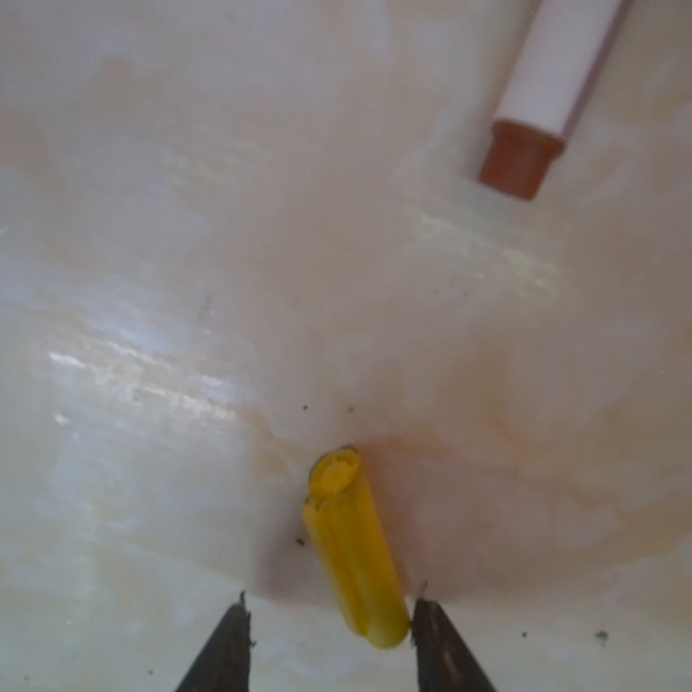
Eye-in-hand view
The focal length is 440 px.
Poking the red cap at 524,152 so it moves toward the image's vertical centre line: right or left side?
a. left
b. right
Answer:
b. right
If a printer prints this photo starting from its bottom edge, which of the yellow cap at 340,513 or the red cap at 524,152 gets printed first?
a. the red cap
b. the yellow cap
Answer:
b. the yellow cap
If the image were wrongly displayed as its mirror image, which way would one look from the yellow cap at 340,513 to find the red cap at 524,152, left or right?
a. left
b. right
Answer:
a. left
